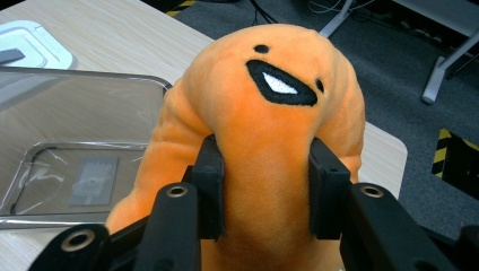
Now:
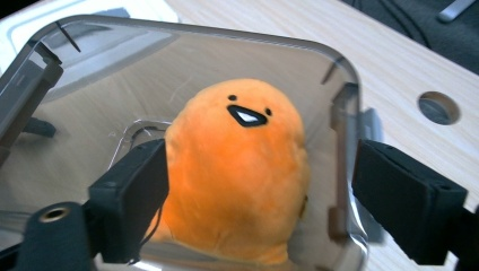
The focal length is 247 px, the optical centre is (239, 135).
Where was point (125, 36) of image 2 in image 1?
[14, 78]
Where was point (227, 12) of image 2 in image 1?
[118, 50]
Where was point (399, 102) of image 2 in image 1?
hidden
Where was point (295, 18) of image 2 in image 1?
[174, 52]
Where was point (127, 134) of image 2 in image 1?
[27, 156]
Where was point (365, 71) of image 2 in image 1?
hidden
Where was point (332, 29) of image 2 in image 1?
hidden
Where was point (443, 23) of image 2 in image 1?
hidden
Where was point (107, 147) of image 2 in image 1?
[8, 169]
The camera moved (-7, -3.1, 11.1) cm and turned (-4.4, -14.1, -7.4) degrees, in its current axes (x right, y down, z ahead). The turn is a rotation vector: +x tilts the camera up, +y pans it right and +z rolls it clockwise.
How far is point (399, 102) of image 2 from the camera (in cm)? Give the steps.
In image 1: hidden, so can't triangulate
Estimated depth ≈ 31.0 cm
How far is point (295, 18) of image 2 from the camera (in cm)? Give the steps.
In image 1: (174, 52)
Lens distortion: small
Without the rotation = (174, 52) rotated by (4.4, 14.1, 7.4) degrees = (247, 29)
Parallax in x = 247 - 295 = -48 px
Pixels from centre = 247 - 239 = 8 px
Depth = (focal length × move right - pixels from centre × move ahead) / parallax = (247 × (-7) - 8 × 11.1) / (-48) = (-1729 - 88.8) / (-48) = -1817.8 / (-48) = 37.9 cm
